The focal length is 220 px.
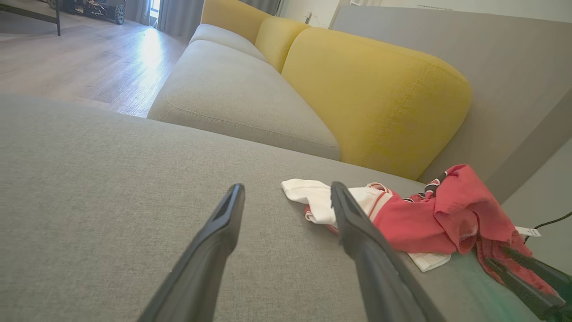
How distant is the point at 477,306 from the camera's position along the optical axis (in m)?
0.269

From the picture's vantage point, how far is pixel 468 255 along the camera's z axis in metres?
0.359

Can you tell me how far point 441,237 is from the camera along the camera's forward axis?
0.997 ft

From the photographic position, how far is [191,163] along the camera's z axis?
288 millimetres

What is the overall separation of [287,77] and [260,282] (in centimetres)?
139.7

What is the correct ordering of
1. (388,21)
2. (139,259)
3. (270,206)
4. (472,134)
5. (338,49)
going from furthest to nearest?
(388,21), (338,49), (472,134), (270,206), (139,259)

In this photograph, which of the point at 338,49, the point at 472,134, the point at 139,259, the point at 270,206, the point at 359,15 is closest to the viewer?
the point at 139,259

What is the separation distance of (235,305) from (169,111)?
0.486 m

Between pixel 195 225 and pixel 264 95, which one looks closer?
pixel 195 225

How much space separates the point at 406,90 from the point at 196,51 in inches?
36.13

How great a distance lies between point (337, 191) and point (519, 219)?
1031mm

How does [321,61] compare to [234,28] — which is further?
[234,28]

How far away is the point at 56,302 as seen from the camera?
129mm

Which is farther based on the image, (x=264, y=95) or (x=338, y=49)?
(x=338, y=49)

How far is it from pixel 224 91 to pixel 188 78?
0.121 metres

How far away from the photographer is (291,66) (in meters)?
1.370

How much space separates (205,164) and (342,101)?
674mm

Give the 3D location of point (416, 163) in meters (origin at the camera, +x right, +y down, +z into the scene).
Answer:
(0.455, -0.028, 0.752)

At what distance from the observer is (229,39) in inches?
66.80

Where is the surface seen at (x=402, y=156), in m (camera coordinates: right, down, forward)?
(0.382, -0.048, 0.712)

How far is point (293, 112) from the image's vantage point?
0.716m

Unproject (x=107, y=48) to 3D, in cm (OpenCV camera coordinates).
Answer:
(-136.0, -93.7, 159.6)

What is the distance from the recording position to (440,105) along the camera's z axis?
2.060ft
